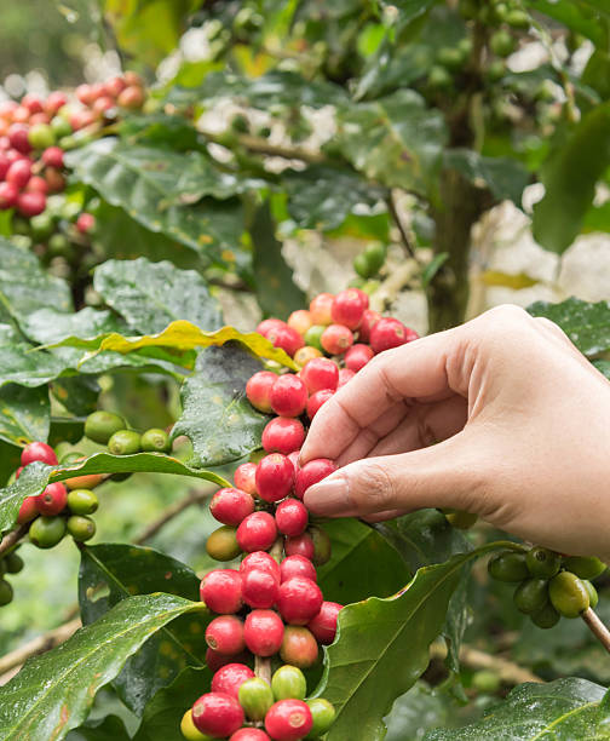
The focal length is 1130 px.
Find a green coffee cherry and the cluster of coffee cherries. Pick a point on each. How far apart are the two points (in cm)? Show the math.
Green coffee cherry: at (568, 595), depth ~ 40.1 cm
Cluster of coffee cherries: at (548, 582), depth ~ 41.1 cm
Difference in the image plane ~ 0.5 cm
Depth difference = 41.1 - 40.1 = 1.0 cm
Total distance = sqrt(difference in the image plane**2 + depth difference**2) = sqrt(0.5**2 + 1.0**2) = 1.1 cm
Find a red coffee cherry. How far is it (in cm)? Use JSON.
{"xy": [217, 714], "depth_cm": 32.1}
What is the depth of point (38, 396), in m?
0.458
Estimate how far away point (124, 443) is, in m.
0.427
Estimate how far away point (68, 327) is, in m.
0.476
